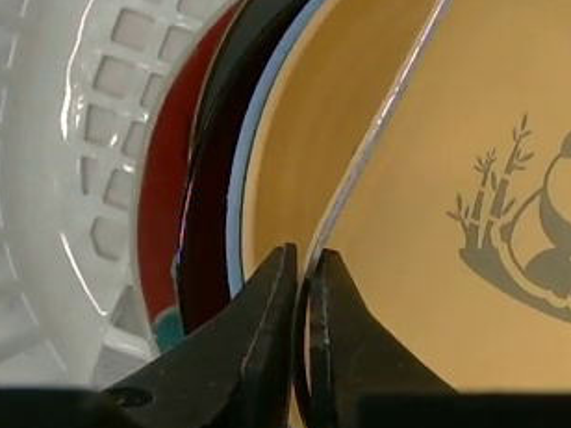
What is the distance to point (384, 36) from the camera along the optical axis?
0.673 ft

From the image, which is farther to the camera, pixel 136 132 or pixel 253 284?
pixel 136 132

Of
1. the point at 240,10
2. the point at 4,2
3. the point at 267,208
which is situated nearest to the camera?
the point at 267,208

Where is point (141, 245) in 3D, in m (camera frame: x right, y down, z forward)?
(-0.045, 0.010, 0.235)

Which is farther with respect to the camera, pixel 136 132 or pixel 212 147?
pixel 136 132

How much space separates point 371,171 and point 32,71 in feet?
0.580

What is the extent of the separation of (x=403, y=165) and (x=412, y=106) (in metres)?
0.017

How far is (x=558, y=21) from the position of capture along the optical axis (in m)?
0.203

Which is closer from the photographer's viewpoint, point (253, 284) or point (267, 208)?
point (253, 284)

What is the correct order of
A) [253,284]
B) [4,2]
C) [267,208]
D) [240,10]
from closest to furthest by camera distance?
[253,284] → [267,208] → [240,10] → [4,2]

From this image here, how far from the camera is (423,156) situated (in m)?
0.201

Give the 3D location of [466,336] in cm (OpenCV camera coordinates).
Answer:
(5.2, 3.5, 20.5)

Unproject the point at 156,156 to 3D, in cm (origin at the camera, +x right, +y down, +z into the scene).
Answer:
(-4.1, -1.9, 23.5)

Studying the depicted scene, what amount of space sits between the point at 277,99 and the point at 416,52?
4.2cm

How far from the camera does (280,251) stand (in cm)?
14.4

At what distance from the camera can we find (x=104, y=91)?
314 mm

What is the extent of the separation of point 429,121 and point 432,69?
0.047ft

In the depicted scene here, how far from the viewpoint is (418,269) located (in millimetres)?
202

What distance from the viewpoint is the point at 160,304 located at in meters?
0.229

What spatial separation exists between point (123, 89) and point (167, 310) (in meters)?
0.125

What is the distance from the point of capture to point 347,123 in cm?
20.9

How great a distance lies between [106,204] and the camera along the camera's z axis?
12.37 inches

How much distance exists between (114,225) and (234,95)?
4.57 inches
